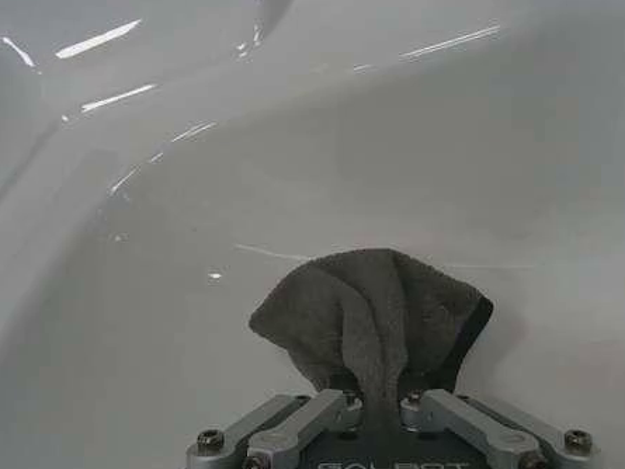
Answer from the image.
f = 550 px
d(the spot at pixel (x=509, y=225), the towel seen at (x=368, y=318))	91mm
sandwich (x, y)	not visible
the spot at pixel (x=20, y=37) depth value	366mm
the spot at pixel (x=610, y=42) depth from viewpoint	185mm
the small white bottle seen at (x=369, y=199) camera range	small white bottle not visible
